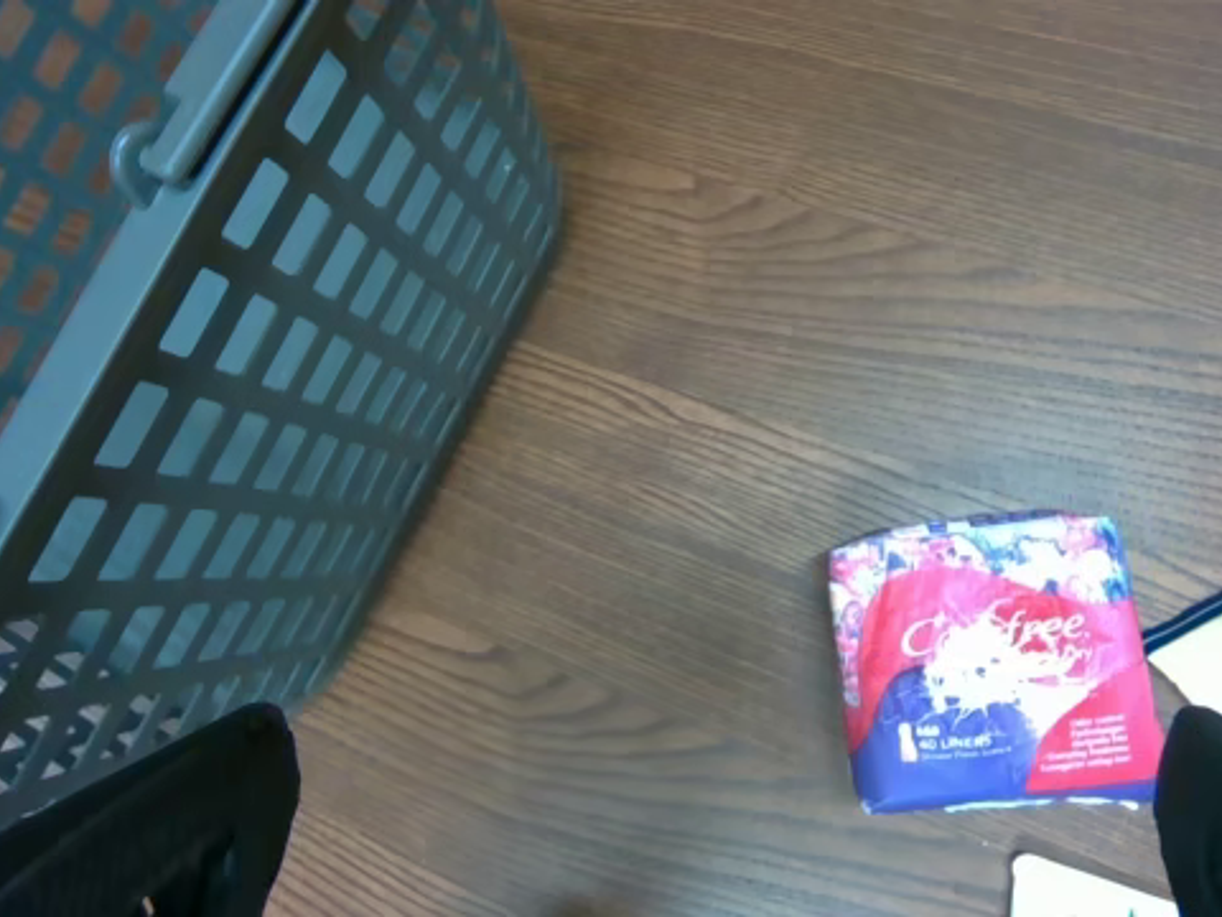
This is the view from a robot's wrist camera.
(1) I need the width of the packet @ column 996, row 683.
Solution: 0.128 metres
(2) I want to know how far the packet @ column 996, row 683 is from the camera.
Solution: 0.349 metres
